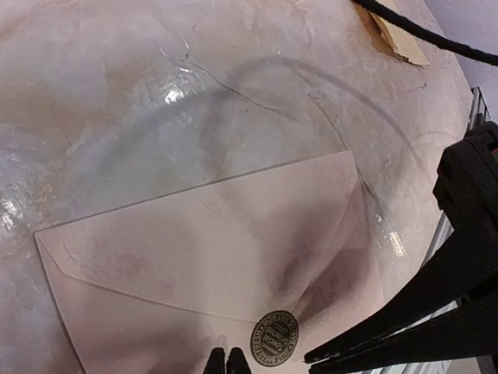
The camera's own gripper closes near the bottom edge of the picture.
How far is the envelope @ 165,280 from where the picture was taken? Answer in a sentence.
I'd estimate 4.3 inches.
How far is the paper @ 403,43 from where the picture was taken? Answer in a sentence.
I'd estimate 9.4 inches.
How far is the round gold-rimmed sticker from where the picture was taken? Answer in a sentence.
I'd estimate 5.0 inches.
Relative to the gripper's current aim, how far over and up or down is the envelope? Tell me briefly.
Approximately 0.9 inches to the left and 0.6 inches up.
